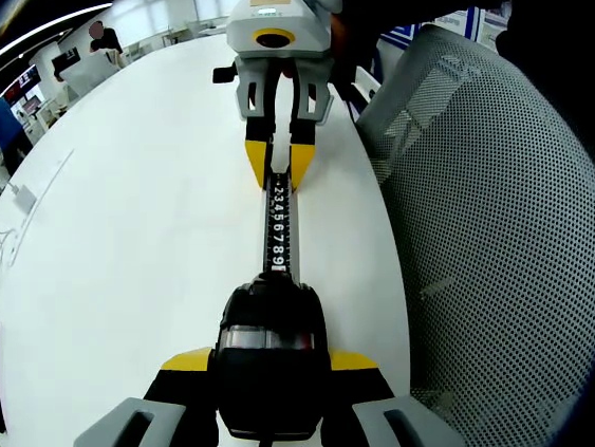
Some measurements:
Is it more than 12 centimetres from the camera to point (146,140)?
Answer:
Yes.
Is it more than 30 centimetres from the camera to point (199,315)?
Answer:
No.
Is it more than 13 centimetres from the camera to point (140,234)?
Answer:
Yes.
Is it more than 7 centimetres from the camera to point (115,383)?
Answer:
Yes.
Is it more than 54 centimetres from the camera to point (321,167)?
Answer:
No.
Is it more than 9 centimetres from the camera to point (179,192)?
Answer:
Yes.
Roughly how far is point (199,315) from point (460,287) in the actual scene?
Answer:
It comes to 20.8 centimetres.
